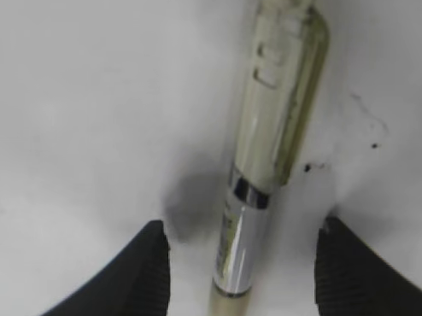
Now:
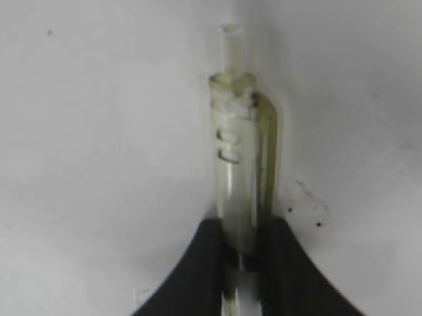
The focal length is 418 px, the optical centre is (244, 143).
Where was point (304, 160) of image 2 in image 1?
[363, 71]
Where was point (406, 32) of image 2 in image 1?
out of view
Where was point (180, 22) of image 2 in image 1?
out of view
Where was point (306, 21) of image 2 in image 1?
out of view
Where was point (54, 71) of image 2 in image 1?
out of view
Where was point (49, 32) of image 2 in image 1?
out of view
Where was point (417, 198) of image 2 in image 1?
out of view
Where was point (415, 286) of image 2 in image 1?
out of view
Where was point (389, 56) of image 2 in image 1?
out of view
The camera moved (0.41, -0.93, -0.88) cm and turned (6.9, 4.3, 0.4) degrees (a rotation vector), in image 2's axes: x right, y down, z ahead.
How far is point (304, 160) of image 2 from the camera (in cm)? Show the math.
Match in image 1: (363, 71)
Lens distortion: small
With the camera's turn undone = (363, 71) rotated by (-6.9, -4.3, -0.4) degrees = (328, 122)
Shift in y = 122 - 160 = -38 px
Pixels from centre = 122 - 143 = -21 px
Depth = (focal length * move down - pixels from centre * move ahead) / shift = (418 * (-0.93) - (-21) * (-0.88)) / (-38) = (-388.74 - 18.48) / (-38) = -407.22 / (-38) = 10.7 cm
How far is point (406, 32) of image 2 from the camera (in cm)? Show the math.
Match in image 1: out of view, so can't triangulate
Estimated depth ~ 9.3 cm
